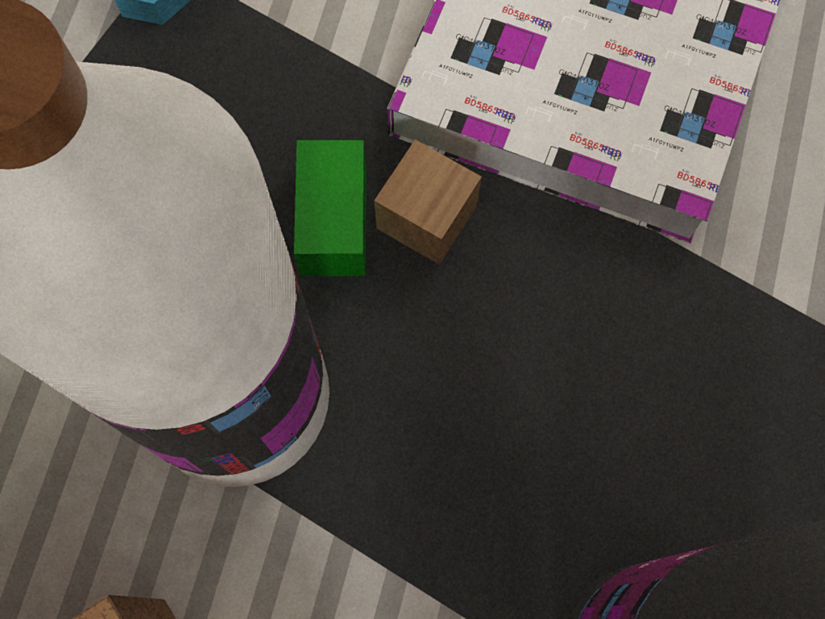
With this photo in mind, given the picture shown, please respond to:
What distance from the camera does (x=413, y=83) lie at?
51.4 centimetres

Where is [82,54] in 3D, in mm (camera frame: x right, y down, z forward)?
(-173, -134, 553)

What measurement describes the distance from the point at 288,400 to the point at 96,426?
146 mm

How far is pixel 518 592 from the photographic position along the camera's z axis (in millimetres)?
477

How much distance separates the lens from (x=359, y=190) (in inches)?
19.53

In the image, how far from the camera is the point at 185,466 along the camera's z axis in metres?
0.431

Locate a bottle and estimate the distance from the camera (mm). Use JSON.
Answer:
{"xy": [149, 263], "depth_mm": 248}

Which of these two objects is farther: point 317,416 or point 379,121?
point 379,121

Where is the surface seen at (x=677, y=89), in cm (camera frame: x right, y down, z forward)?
(12.9, -10.7, 51.4)

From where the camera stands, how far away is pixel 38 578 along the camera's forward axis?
18.83 inches

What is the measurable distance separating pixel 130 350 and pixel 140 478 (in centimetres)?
24.5

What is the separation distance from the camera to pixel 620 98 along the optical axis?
0.512 m

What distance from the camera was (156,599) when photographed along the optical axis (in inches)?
18.08

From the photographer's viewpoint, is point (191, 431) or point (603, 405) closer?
point (191, 431)

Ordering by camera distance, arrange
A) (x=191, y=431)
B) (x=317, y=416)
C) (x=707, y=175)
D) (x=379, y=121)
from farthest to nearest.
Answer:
(x=379, y=121)
(x=707, y=175)
(x=317, y=416)
(x=191, y=431)

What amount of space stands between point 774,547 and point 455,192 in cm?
27.3

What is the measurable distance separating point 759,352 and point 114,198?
1.192 ft

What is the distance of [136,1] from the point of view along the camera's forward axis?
54.0 cm
